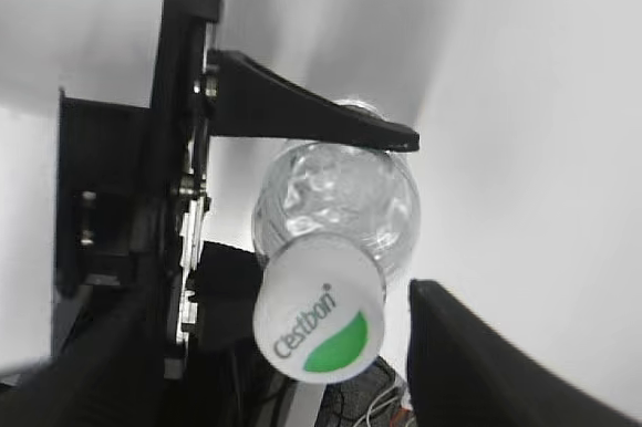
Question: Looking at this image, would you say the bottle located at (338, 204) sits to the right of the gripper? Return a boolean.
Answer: true

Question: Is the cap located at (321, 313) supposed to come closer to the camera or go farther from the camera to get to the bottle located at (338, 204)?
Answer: farther

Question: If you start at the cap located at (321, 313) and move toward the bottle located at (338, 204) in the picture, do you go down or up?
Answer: up

